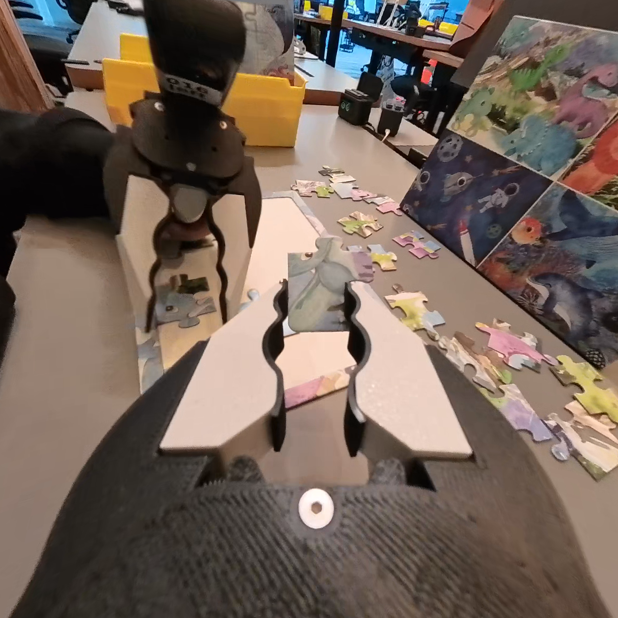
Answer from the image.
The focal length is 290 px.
**From the camera, how far is the surface at (33, 14)? Round it. Spell it out.**
one hundred forty-seven centimetres

**the depth at the surface at (162, 443)? Round it. Spell it out.**
six centimetres

**How distant is the surface at (180, 200) from the surface at (88, 192)? Round it. Spell it out.**
fifteen centimetres

**What's the depth of the surface at (187, 476) in this frame? Round it. Spell it out.**
six centimetres

**the depth at the surface at (180, 200)? Round it. Spell it out.**
twenty-two centimetres

**Estimate the camera's range to the surface at (88, 192). Round it. Spell it out.**
thirty centimetres

